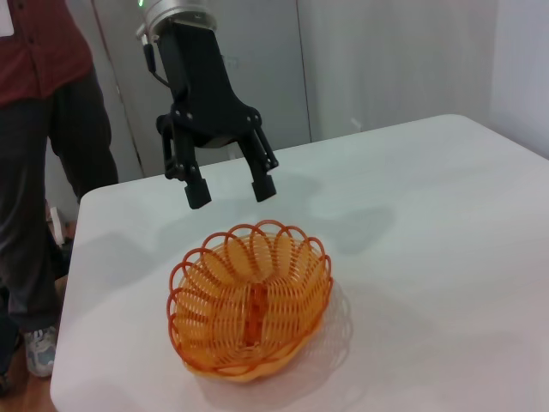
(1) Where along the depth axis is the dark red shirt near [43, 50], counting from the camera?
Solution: about 116.0cm
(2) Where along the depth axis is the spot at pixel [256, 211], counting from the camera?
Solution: about 66.0cm
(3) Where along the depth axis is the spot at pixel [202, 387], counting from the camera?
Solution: about 41.9cm
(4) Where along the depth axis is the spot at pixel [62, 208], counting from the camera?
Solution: about 215.9cm
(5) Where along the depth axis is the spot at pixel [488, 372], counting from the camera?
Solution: about 40.7cm
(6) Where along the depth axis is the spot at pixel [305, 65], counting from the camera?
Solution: about 192.2cm
